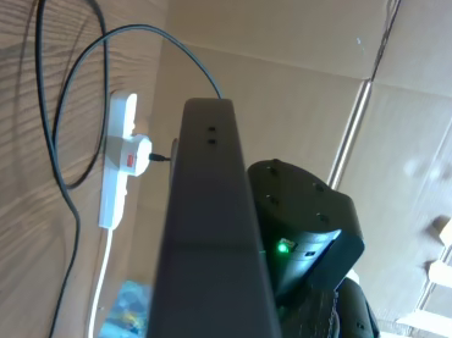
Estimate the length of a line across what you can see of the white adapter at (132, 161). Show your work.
True size ~ 6.0 cm
Opposite edges: (105, 159), (148, 163)
Size in pixels = sqrt((148 - 105)**2 + (163 - 159)**2) = 43 px
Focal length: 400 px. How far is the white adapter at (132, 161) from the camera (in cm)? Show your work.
Distance from the camera = focal length * true size / size in pixels = 400 * 6.0 / 43 = 55.8 cm
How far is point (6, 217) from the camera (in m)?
0.305
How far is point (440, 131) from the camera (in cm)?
84.4
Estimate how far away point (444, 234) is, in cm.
90.9
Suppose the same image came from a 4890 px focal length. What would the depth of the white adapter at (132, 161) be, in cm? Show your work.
Distance from the camera = focal length * true size / size in pixels = 4890 * 6.0 / 43 = 682.3 cm
